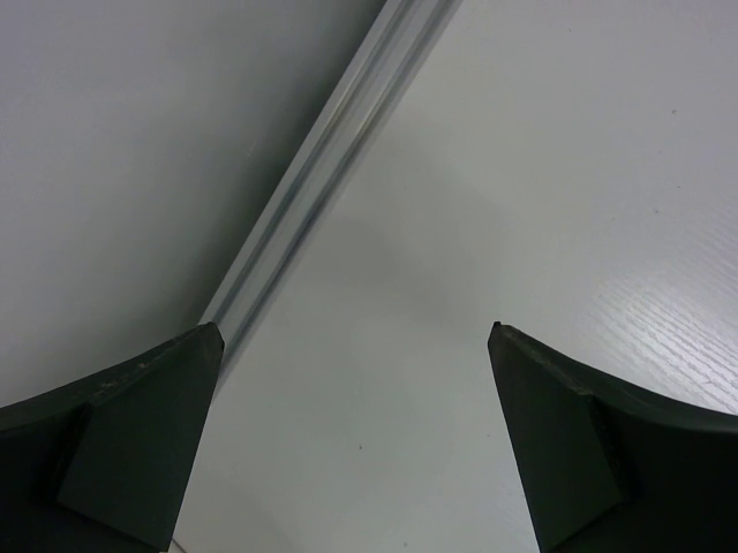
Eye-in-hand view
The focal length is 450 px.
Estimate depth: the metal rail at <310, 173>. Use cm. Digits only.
34.5

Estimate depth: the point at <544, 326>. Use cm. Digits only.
26.2

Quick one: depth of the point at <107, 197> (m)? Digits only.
0.301

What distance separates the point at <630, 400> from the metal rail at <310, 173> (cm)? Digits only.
29.9

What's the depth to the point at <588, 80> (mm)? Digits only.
249

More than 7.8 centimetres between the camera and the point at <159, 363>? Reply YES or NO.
YES

